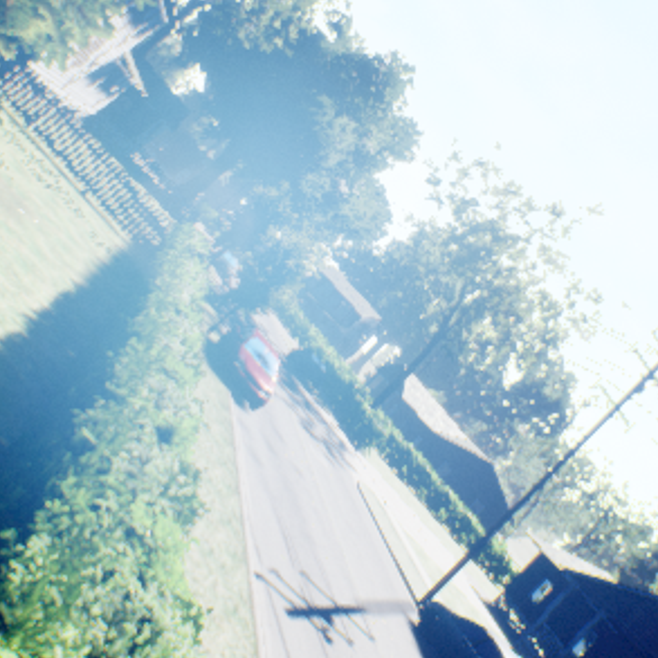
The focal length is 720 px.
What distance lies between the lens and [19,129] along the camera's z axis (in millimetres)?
24733

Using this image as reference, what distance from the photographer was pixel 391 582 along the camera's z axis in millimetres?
23276

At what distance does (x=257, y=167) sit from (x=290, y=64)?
36.7 ft

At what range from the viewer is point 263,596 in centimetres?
1265

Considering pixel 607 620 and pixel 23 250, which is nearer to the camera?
pixel 23 250

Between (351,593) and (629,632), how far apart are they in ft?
69.4

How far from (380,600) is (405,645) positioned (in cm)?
148

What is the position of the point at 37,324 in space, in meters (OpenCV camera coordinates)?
(-4.80, -0.20, 12.47)

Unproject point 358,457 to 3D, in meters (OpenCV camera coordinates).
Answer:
(1.80, 6.82, 42.68)

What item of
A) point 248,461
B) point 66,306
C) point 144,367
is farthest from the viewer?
point 248,461

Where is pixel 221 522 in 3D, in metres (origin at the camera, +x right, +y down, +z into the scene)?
(-1.75, 3.08, 13.03)

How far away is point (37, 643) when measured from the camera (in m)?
3.77

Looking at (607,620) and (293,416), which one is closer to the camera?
(293,416)

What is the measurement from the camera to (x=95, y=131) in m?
51.5

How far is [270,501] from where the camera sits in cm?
1755

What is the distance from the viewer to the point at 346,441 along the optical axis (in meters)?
43.4

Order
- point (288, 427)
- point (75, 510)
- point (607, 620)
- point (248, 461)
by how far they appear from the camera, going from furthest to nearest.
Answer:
1. point (607, 620)
2. point (288, 427)
3. point (248, 461)
4. point (75, 510)

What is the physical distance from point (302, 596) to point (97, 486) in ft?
33.7

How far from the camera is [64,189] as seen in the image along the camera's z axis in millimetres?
23935

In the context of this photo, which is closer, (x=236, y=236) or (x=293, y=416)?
(x=293, y=416)

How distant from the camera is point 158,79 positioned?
59296 mm

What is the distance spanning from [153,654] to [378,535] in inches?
967

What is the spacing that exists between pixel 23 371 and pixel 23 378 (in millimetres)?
191
